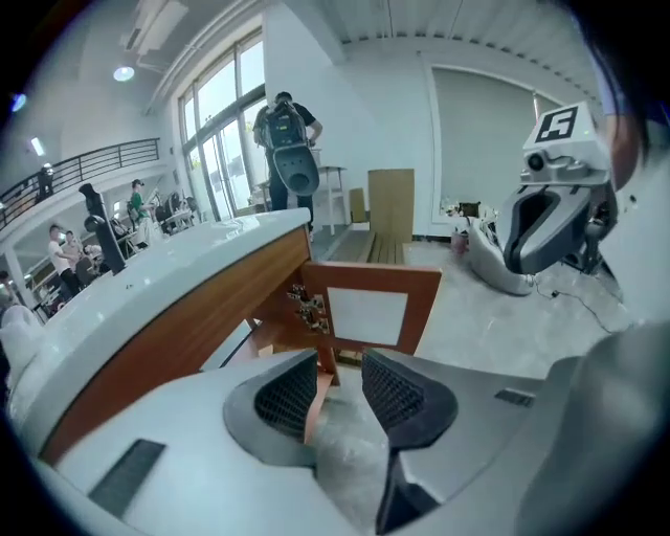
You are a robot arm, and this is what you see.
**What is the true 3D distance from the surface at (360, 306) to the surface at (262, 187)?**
about 240.9 centimeters

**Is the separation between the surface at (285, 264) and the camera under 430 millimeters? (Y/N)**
Y

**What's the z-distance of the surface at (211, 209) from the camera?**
about 338.0 centimeters

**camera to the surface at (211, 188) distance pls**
about 309.5 centimeters

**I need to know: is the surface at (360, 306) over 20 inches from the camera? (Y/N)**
N

